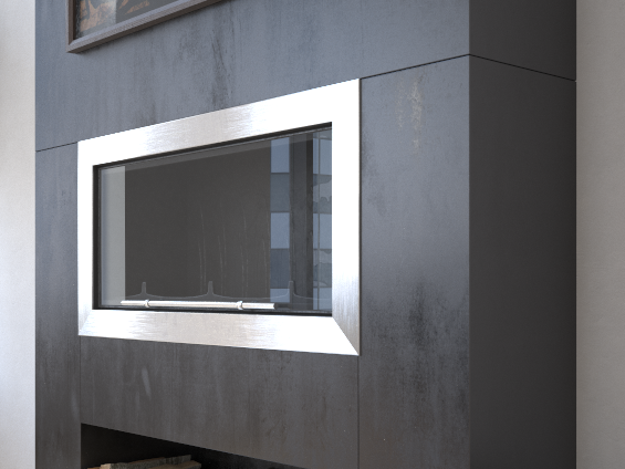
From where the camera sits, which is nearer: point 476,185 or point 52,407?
point 476,185

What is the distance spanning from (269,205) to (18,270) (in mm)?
1751

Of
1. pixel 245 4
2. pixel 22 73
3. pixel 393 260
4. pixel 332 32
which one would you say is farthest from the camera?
pixel 22 73

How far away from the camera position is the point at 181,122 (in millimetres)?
2224

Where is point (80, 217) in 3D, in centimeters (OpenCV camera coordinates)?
(-61, -5, 254)

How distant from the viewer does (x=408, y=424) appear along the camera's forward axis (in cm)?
172

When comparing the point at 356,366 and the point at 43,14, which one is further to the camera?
the point at 43,14

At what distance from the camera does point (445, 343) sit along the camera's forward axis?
1666 mm

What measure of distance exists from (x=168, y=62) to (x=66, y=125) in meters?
0.48

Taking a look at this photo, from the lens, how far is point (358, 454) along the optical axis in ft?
5.91

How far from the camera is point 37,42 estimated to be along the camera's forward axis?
274 cm

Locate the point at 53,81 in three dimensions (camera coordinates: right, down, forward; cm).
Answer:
(-71, -42, 267)

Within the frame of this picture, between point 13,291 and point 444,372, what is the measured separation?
7.35ft

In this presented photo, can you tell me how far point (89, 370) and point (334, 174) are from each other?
0.99 meters

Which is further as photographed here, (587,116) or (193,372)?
(193,372)

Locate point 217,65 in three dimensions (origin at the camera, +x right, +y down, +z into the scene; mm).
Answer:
(-208, -366, 2145)

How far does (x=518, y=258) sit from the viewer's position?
5.68 ft

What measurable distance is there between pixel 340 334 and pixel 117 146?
0.88 metres

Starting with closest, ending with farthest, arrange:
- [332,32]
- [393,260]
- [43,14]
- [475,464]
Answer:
[475,464] < [393,260] < [332,32] < [43,14]

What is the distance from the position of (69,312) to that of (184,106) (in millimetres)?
702

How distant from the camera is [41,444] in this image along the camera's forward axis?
2.66 metres

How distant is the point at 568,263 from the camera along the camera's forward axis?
1839 mm

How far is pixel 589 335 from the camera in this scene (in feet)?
6.01
